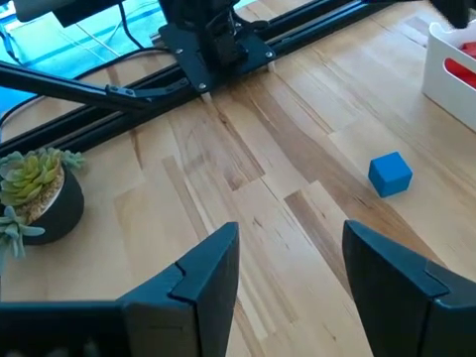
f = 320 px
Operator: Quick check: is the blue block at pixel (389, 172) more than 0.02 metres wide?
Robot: Yes
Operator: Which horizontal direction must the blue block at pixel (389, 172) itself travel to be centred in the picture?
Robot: Left
